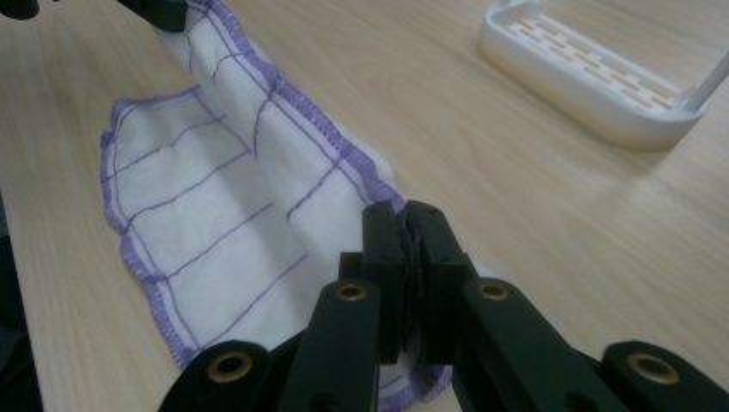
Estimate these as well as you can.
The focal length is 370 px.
Need depth of the cloth at (x=258, y=198) from the camera. Use a full sentence.
Seen from the camera, the cloth at (x=258, y=198) lies at a depth of 212 millimetres.
Need depth of point (x=136, y=325) from the camera. Use a full sentence.
Seen from the camera, point (x=136, y=325) lies at a depth of 178 millimetres.
Need depth of point (x=196, y=249) from the camera. Use a full sentence.
Seen from the camera, point (x=196, y=249) lies at a depth of 198 millimetres.
Need depth of point (x=690, y=167) from the camera. Use a full sentence.
Seen from the camera, point (x=690, y=167) lies at a depth of 228 millimetres.
Need depth of point (x=141, y=321) from the camera. Use a full sentence.
Seen from the camera, point (x=141, y=321) lies at a depth of 178 millimetres.
